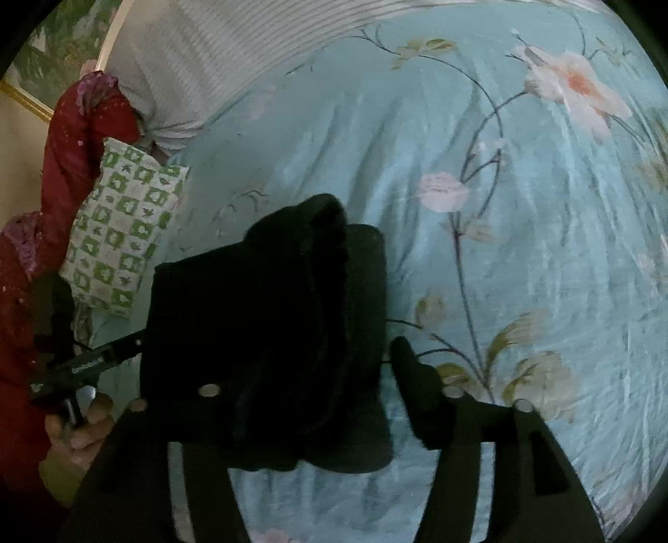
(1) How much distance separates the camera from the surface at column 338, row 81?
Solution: 20.0cm
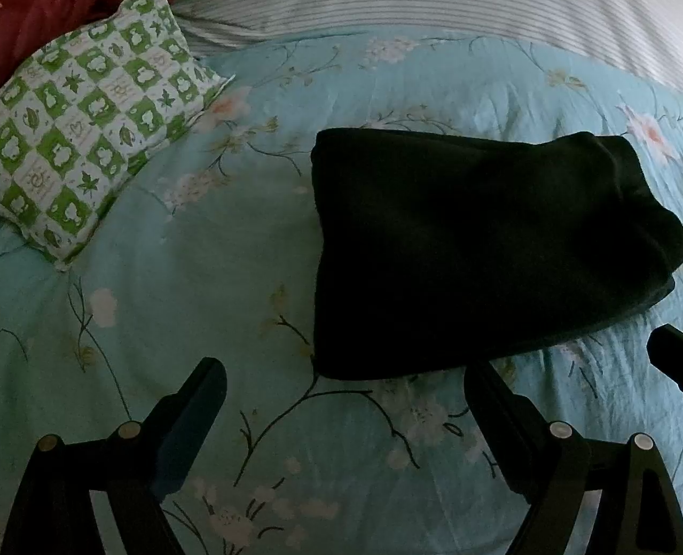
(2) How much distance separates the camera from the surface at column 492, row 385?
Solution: 9.2cm
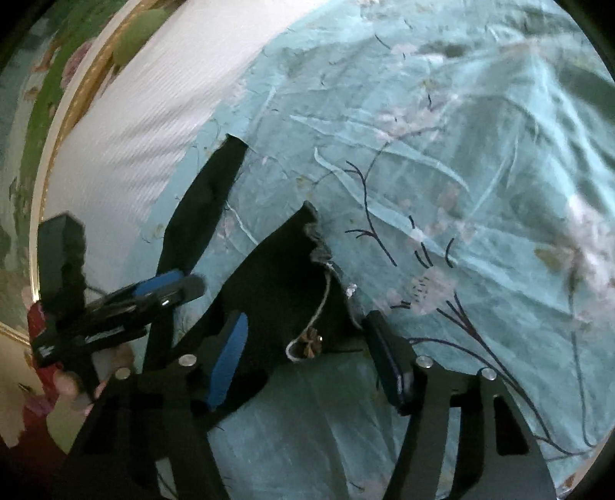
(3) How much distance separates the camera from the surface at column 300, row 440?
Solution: 12.4cm
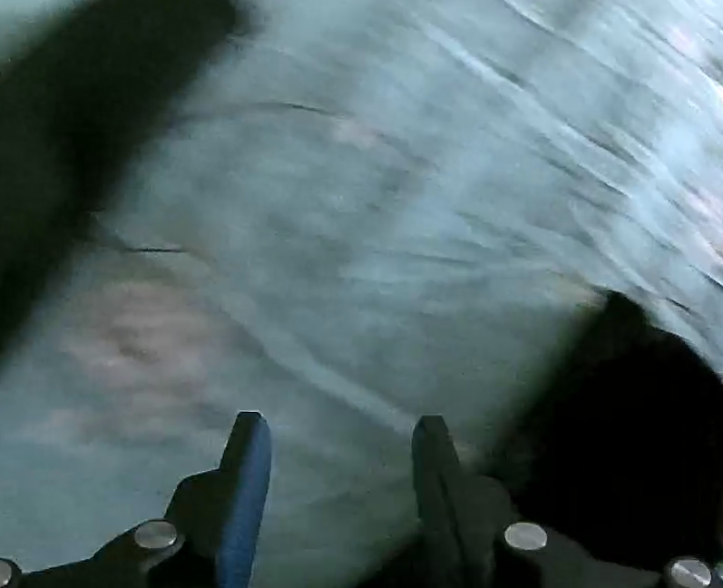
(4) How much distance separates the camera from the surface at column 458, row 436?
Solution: 18.6cm
